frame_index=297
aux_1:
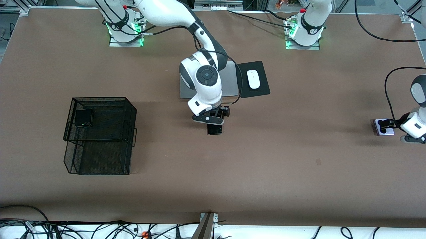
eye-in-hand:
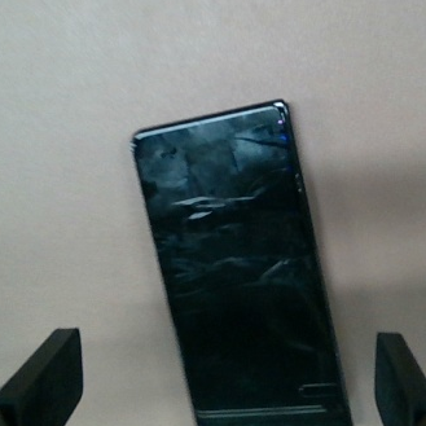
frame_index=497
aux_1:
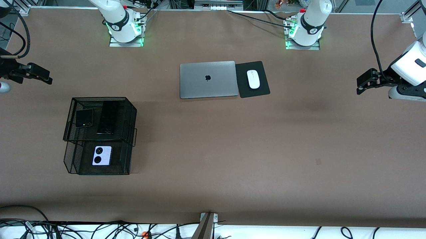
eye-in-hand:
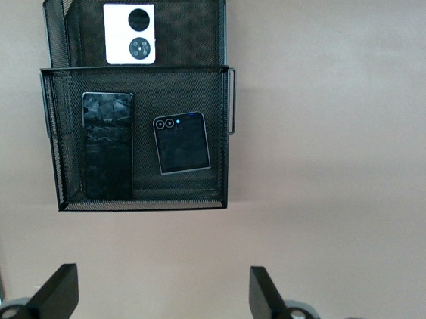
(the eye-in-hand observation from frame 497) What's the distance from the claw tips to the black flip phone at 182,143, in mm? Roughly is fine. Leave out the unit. 265
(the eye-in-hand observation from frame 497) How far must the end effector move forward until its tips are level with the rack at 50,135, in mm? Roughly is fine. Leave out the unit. 254
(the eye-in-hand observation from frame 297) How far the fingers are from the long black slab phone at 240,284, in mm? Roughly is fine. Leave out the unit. 64
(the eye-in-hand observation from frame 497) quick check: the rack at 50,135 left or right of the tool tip left
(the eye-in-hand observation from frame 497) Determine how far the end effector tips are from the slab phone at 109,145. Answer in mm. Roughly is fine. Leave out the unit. 283
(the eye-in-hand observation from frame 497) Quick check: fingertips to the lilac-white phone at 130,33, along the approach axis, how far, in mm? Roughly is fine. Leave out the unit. 298
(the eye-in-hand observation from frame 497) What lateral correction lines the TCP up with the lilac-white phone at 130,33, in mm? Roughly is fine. left by 70
